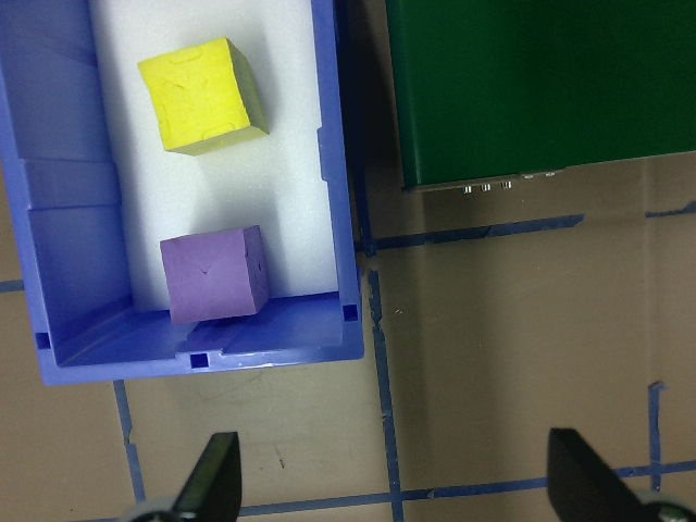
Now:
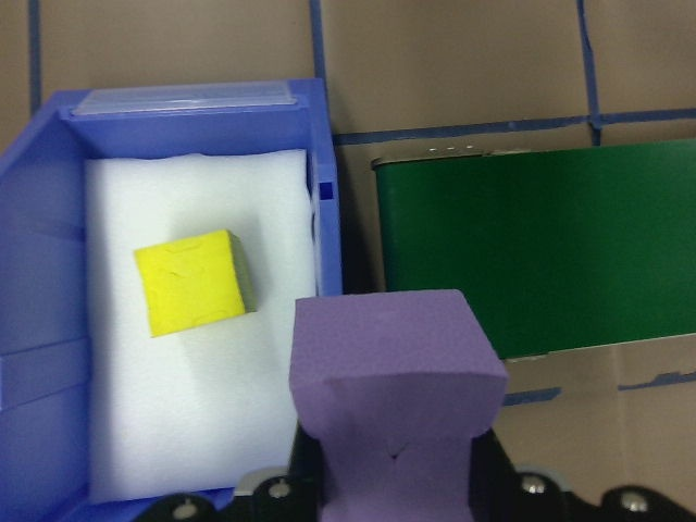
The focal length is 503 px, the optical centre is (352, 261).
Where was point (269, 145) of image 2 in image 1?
out of view
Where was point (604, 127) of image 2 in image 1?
out of view
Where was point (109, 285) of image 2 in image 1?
[127, 111]
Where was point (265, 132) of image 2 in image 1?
out of view
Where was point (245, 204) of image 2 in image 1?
[252, 22]
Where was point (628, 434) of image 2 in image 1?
[651, 260]
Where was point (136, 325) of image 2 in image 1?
[156, 151]
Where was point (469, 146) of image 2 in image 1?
out of view
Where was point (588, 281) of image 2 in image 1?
[617, 87]
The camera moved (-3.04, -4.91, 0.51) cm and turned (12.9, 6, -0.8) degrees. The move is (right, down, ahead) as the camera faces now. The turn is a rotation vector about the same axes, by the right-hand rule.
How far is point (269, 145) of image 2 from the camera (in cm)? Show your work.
Same point in image 1: out of view, so can't triangulate
Estimated depth ≈ 39.7 cm
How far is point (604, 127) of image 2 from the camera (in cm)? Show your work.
Same point in image 1: out of view, so can't triangulate
Estimated depth ≈ 45.0 cm
